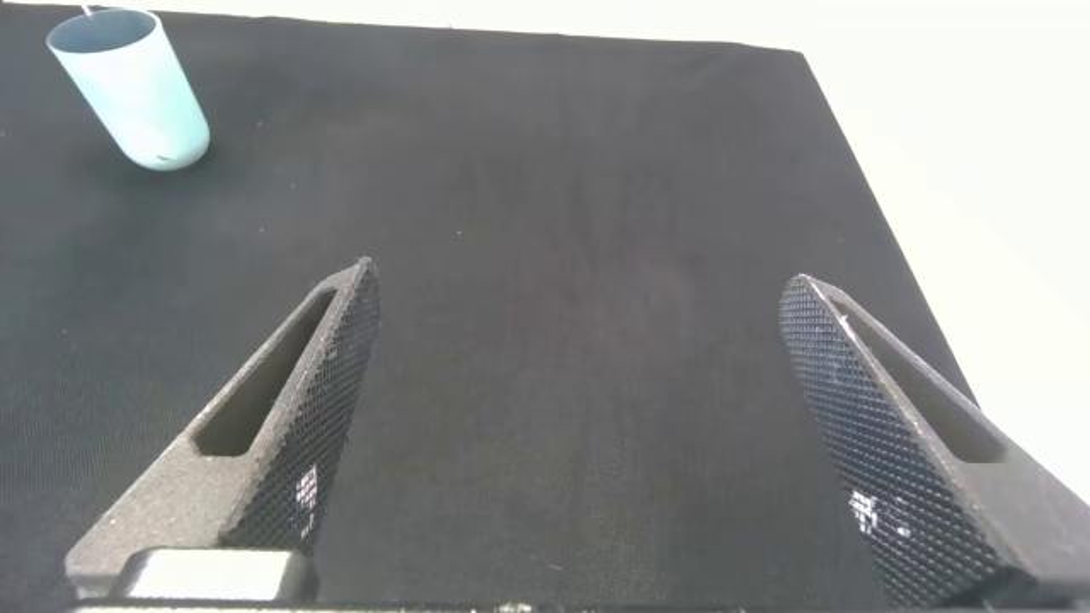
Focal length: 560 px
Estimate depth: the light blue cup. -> 37.6cm.
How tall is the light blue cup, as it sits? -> 10.5cm.
